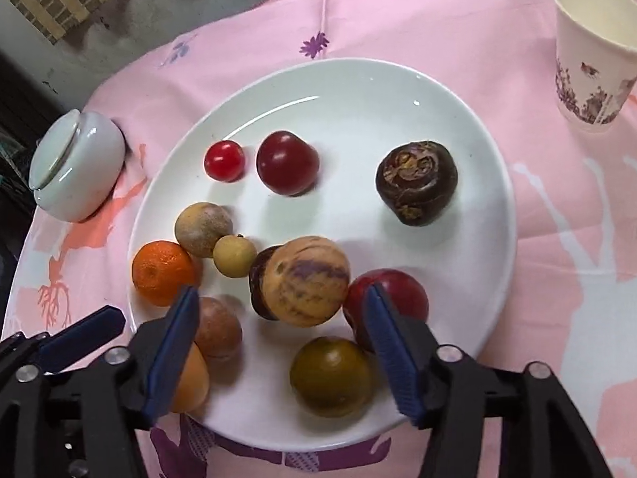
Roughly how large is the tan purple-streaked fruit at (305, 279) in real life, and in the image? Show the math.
Actual size ≈ 4.1 cm
Opposite edges: (293, 326), (316, 237)
Size in the image = √((316 − 293)² + (326 − 237)²) = 92 px
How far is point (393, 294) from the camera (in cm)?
13.1
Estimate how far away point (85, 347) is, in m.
0.139
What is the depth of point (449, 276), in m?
0.154
